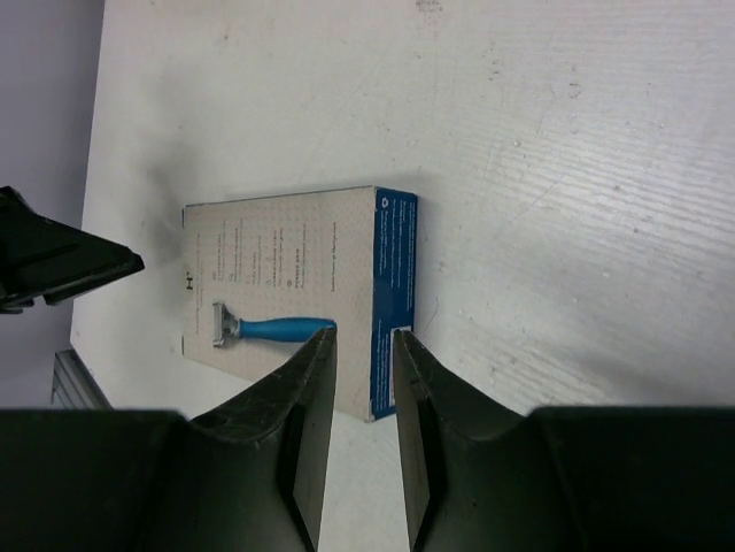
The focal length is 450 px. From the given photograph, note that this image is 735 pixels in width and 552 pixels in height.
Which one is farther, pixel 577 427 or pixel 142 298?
pixel 142 298

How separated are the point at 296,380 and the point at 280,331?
16.4 centimetres

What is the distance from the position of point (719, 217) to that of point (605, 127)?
52 mm

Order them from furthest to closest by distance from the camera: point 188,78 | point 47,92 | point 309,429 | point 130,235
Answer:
point 47,92 > point 130,235 > point 188,78 > point 309,429

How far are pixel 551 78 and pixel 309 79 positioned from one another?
0.517ft

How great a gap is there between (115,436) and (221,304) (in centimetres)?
27.6

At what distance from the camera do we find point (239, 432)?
67 millimetres

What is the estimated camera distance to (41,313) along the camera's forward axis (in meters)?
0.64

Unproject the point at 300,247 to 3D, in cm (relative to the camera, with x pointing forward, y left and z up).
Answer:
(24.5, 3.5, 1.4)

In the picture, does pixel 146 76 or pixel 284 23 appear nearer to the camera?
pixel 284 23

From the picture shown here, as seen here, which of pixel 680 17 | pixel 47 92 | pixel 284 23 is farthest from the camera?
pixel 47 92

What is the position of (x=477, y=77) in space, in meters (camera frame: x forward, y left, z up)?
(0.210, -0.052, 0.092)

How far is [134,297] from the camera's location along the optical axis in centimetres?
48.1

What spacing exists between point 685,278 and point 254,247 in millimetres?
214

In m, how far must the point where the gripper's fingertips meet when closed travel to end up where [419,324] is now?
0.09

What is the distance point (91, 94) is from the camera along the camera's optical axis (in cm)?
58.1

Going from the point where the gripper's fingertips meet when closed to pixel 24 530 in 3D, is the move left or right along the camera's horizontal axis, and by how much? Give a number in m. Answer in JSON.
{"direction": "left", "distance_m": 0.019}

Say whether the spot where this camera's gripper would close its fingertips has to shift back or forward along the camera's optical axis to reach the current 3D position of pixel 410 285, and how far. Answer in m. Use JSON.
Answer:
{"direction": "forward", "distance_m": 0.082}

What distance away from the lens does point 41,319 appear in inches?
25.20

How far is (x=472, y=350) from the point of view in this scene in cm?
21.5

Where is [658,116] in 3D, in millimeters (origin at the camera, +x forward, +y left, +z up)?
(163, -107, 57)

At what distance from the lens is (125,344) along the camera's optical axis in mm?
500

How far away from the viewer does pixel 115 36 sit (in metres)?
0.51

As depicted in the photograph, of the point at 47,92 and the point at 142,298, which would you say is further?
the point at 47,92

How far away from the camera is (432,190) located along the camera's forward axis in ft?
0.75

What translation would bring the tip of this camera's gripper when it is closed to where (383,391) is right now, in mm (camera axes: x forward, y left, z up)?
(71, -12, -38)

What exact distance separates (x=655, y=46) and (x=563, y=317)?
106 mm
